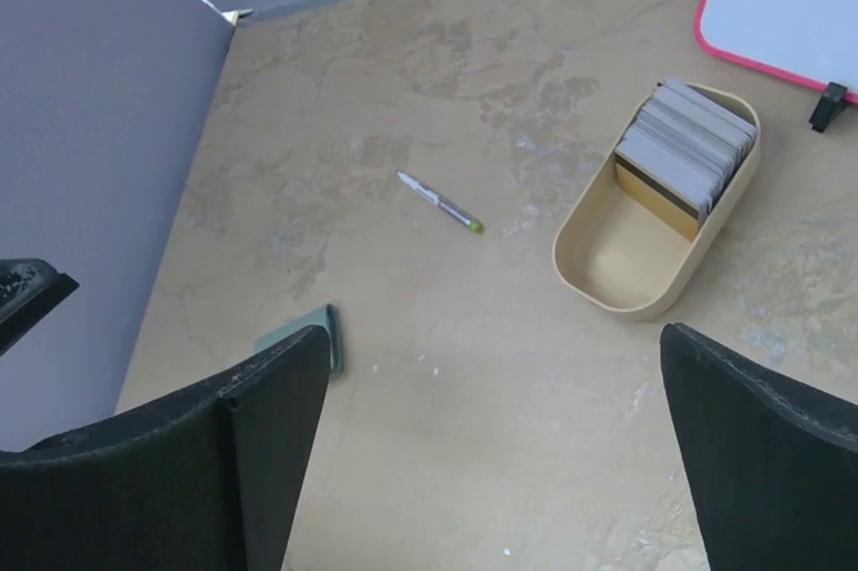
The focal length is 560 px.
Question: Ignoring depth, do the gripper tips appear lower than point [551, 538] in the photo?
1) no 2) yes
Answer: 1

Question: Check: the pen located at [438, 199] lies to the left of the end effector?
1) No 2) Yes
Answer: 2

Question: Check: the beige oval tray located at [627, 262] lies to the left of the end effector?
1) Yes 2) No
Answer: 2

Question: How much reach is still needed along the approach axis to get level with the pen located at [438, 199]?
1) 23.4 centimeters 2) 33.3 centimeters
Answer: 2

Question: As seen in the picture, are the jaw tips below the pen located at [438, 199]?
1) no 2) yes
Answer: 2

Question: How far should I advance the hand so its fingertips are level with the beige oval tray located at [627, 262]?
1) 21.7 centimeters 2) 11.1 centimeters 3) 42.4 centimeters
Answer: 1

